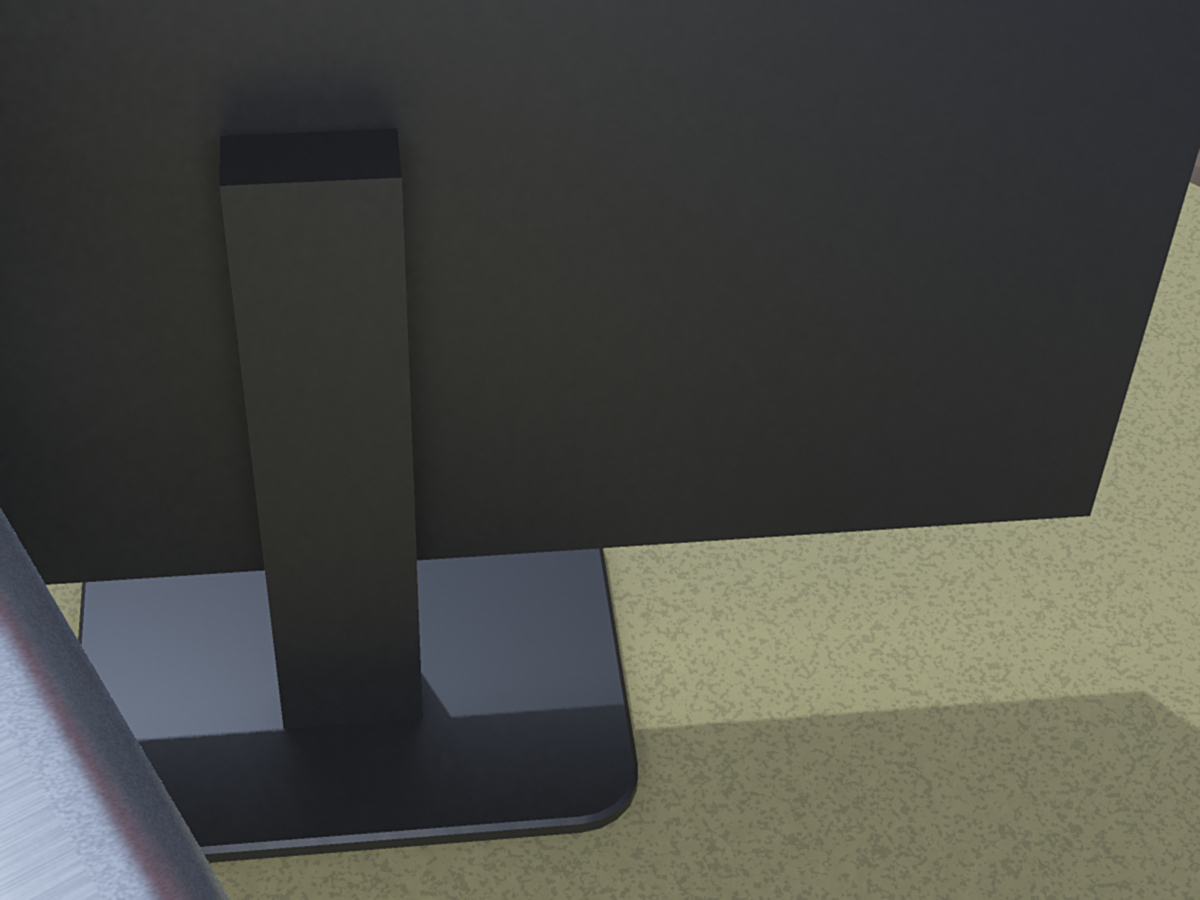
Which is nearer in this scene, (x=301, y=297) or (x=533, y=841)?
(x=301, y=297)

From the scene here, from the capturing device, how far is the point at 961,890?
2.613ft

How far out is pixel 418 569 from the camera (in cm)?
88.7

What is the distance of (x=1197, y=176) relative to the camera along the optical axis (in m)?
2.517

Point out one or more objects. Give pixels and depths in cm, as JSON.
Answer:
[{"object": "monitor", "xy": [571, 348], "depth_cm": 73.5}]

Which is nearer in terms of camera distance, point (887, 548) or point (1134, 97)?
point (1134, 97)

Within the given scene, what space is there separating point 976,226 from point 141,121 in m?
0.281

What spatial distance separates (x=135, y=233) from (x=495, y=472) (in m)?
0.168

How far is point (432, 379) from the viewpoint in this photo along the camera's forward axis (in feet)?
2.421

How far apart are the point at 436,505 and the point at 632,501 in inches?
2.93

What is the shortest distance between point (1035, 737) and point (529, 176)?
1.091 ft

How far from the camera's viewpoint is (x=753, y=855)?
80.4 centimetres

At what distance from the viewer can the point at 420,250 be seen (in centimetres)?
69.6

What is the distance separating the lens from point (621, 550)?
0.912 meters

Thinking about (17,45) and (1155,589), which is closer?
(17,45)

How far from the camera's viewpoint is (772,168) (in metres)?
0.689

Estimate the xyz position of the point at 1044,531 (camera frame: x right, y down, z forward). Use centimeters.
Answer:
(19.7, 3.6, 92.9)

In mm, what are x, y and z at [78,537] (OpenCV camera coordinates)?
(-192, 32, 773)
